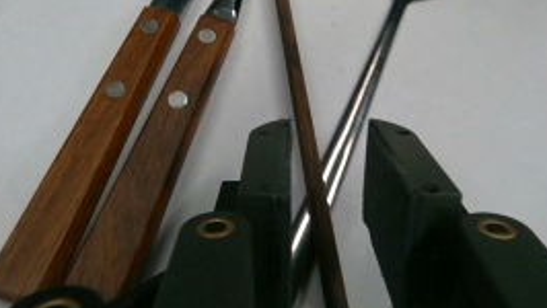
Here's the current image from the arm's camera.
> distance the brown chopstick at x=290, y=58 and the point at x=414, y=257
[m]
0.093 m
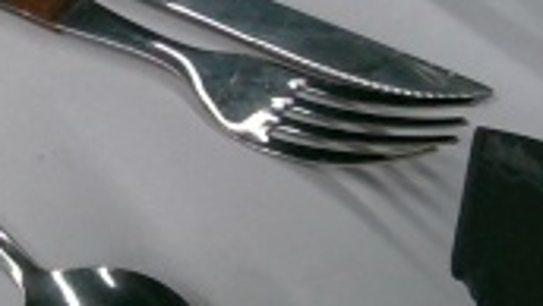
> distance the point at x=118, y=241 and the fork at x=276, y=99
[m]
0.051 m
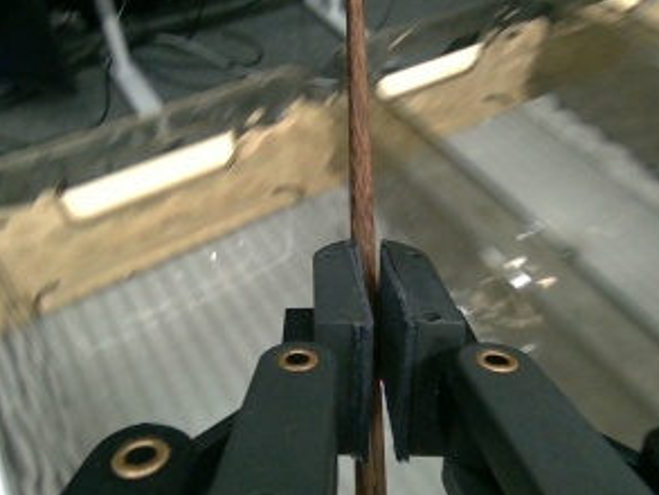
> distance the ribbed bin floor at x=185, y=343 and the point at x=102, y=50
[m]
1.618 m
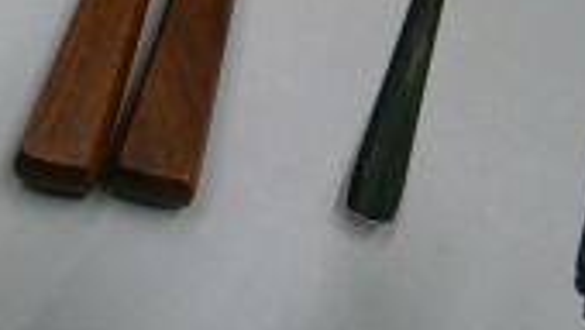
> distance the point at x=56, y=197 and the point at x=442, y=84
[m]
0.089 m
